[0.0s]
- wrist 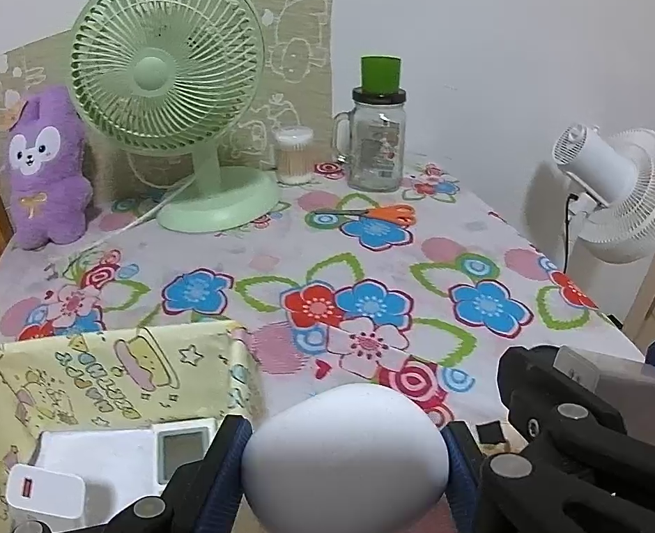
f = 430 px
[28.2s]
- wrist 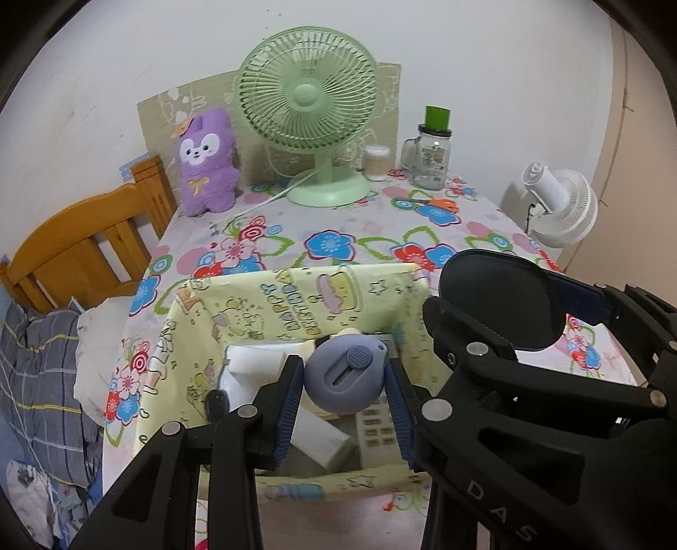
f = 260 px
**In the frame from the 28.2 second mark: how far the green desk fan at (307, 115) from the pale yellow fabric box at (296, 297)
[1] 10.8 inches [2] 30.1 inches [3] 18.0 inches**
1

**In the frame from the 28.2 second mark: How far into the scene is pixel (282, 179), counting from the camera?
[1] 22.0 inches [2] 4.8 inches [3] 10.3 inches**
1

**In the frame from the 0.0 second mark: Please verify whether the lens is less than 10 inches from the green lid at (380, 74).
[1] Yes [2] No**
2

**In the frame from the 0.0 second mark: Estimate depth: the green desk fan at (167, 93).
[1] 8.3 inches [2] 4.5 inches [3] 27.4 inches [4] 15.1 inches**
4

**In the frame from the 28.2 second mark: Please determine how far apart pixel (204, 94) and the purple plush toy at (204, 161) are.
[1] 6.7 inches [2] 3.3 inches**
1

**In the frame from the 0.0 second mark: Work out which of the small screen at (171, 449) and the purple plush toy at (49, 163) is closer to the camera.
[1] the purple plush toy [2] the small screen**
2

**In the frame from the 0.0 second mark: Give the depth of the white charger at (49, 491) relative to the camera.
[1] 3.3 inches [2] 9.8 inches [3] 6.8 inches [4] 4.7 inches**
3

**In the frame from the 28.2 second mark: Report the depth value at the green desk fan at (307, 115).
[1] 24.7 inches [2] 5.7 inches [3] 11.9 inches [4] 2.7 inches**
3

